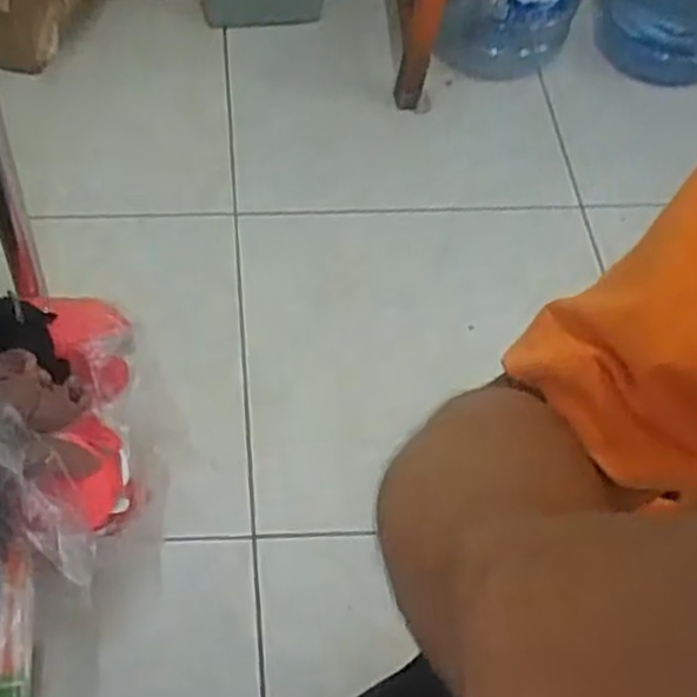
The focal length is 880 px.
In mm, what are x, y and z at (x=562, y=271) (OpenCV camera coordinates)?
(374, -132, 1673)

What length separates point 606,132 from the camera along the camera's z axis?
6.396 ft

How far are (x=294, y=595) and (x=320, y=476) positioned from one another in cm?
18.3

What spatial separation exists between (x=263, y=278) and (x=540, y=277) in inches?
19.58

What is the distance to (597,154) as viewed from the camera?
6.382 feet

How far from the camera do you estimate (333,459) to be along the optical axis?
1.301 meters

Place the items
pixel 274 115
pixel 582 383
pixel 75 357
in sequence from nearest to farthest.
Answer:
pixel 582 383
pixel 75 357
pixel 274 115

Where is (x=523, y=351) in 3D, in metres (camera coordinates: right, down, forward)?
(0.055, 0.002, 0.298)

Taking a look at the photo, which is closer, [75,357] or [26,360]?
[26,360]

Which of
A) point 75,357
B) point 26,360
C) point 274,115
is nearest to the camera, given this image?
point 26,360

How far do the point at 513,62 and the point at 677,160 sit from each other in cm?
38.6

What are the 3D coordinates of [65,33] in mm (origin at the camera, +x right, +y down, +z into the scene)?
(-598, -658, 1847)

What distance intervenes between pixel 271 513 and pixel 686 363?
3.372 ft

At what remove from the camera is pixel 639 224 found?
1.733 m

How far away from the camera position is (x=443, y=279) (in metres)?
1.625

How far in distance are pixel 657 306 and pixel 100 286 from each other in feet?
4.900

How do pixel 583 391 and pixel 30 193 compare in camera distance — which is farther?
pixel 30 193

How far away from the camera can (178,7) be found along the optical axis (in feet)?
6.785

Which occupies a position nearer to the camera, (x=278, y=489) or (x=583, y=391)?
(x=583, y=391)

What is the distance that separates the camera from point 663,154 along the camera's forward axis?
1.957m

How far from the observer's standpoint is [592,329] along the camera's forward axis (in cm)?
27.4

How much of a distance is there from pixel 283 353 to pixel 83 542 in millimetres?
798

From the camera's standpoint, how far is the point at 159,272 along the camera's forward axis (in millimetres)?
1668
